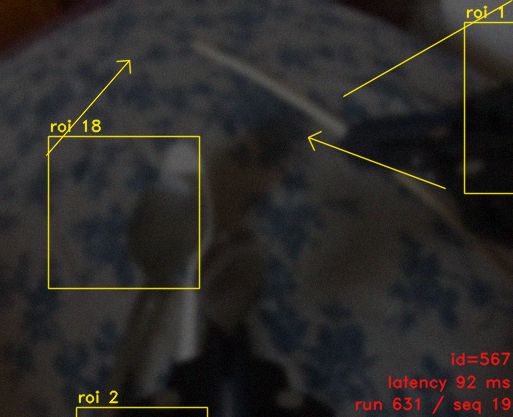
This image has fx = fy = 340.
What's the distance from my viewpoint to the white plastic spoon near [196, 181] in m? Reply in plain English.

In camera coordinates, the white plastic spoon near [196, 181] has a depth of 0.170 metres.

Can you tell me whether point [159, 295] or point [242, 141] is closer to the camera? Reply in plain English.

Between point [159, 295] and point [242, 141], the one closer to the camera is point [159, 295].

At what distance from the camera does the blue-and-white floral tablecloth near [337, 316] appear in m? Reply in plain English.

Seen from the camera, the blue-and-white floral tablecloth near [337, 316] lies at a depth of 0.141 metres.

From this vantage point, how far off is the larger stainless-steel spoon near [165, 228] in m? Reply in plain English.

The camera depth at the larger stainless-steel spoon near [165, 228] is 0.159 metres.

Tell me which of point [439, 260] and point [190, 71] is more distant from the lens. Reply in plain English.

Of the two, point [439, 260] and point [190, 71], the farther is point [190, 71].

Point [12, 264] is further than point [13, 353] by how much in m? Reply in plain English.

With point [13, 353] set to zero depth, point [12, 264] sits at 0.034 metres.

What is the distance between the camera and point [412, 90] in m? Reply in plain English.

Relative to the camera, point [412, 90] sits at a depth of 0.244 metres.

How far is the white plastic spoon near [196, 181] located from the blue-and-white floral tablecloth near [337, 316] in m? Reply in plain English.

The distance of the white plastic spoon near [196, 181] from the blue-and-white floral tablecloth near [337, 316] is about 0.095 metres.

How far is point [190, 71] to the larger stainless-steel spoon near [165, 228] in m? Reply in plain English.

A straight line from point [190, 71] to the larger stainless-steel spoon near [165, 228] would be 0.174 metres long.

